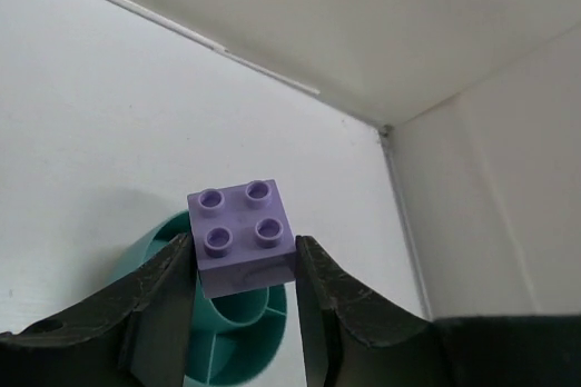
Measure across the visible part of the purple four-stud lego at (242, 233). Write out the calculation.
Actual size ≈ 3.6 cm
Opposite edges: (232, 187), (254, 289)
Size in pixels = sqrt((254 - 232)^2 + (289 - 187)^2) = 104 px
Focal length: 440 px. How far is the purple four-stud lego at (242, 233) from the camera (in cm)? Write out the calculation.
Depth = focal length * actual size / size in pixels = 440 * 3.6 / 104 = 15.2 cm
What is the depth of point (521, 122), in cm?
74.2
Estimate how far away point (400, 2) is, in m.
0.616
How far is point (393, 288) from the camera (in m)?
0.694
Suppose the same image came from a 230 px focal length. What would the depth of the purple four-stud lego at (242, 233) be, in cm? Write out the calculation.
Depth = focal length * actual size / size in pixels = 230 * 3.6 / 104 = 8.0 cm
